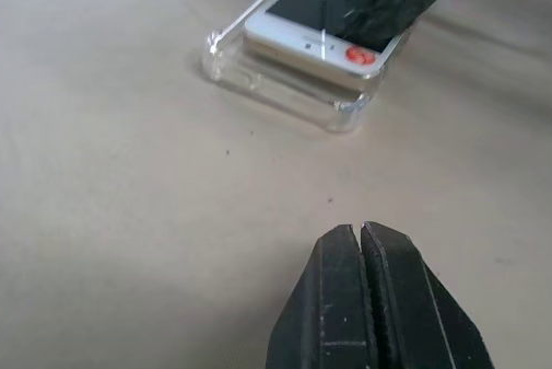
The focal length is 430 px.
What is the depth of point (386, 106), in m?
0.158
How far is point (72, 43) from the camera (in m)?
0.143
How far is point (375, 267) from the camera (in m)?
0.075
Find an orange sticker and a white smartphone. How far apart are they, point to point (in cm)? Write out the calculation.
Orange sticker: at (357, 55), depth ~ 15.5 cm
White smartphone: at (285, 32), depth ~ 15.5 cm
Difference across the image ~ 2.7 cm
Depth difference = 15.5 - 15.5 = 0.0 cm
Distance = sqrt(difference across the image**2 + depth difference**2) = sqrt(2.7**2 + 0.0**2) = 2.7 cm
